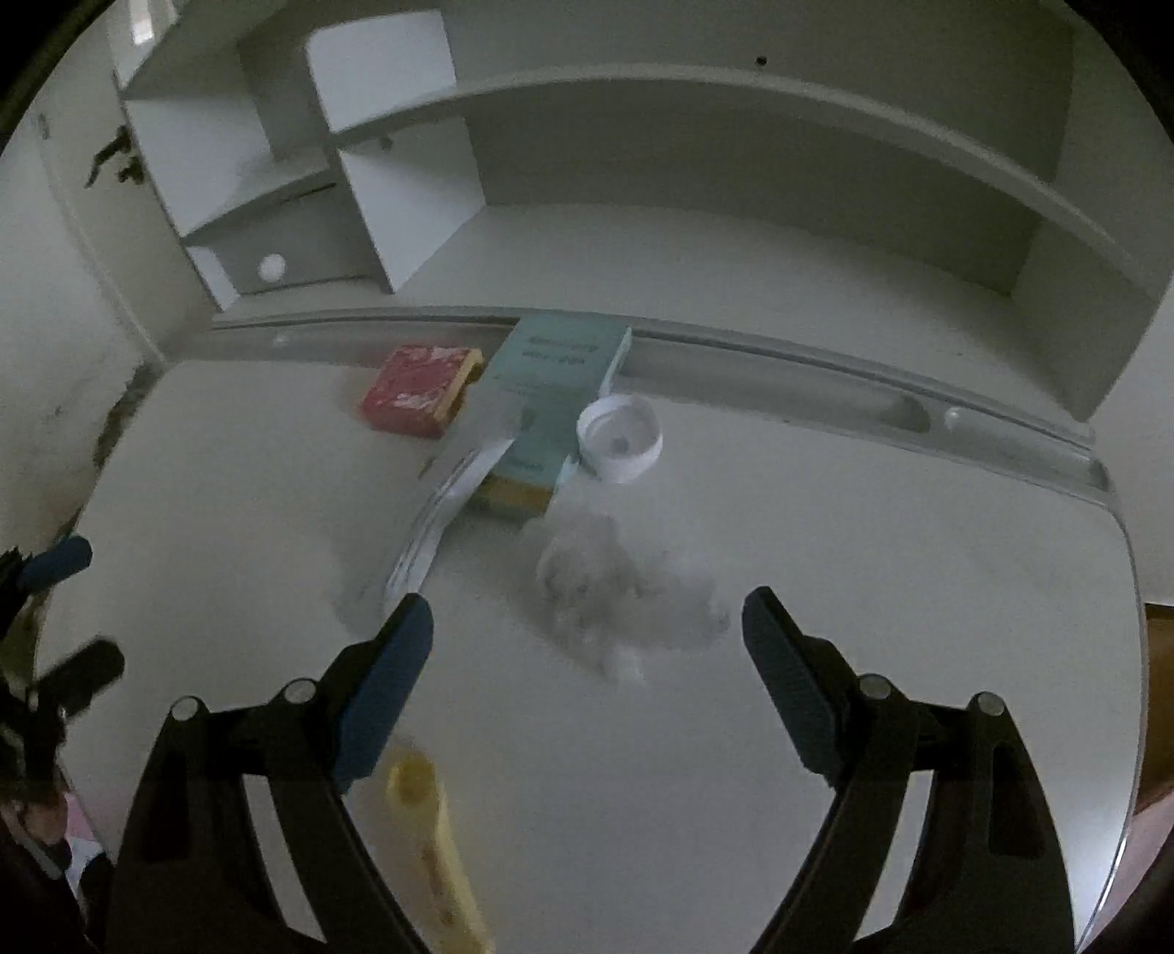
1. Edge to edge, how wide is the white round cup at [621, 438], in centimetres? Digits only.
3.0
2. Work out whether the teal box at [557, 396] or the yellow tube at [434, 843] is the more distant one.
teal box
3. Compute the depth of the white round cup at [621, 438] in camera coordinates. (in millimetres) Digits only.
160
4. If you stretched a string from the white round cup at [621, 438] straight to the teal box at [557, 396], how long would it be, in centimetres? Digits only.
3.2
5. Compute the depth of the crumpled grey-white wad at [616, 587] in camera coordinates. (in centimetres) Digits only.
14.2
